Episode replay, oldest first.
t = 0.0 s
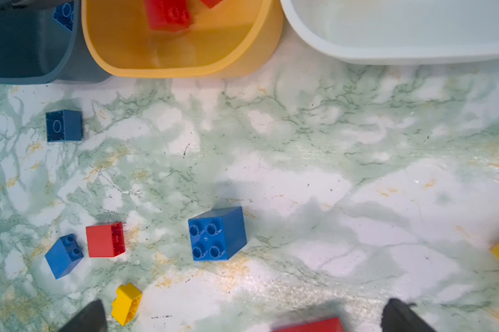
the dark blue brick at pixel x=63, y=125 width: 4 cm
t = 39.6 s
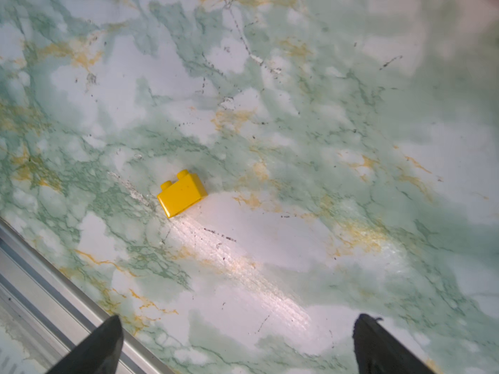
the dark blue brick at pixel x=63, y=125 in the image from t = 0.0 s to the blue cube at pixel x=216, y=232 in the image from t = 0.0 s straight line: 22 cm
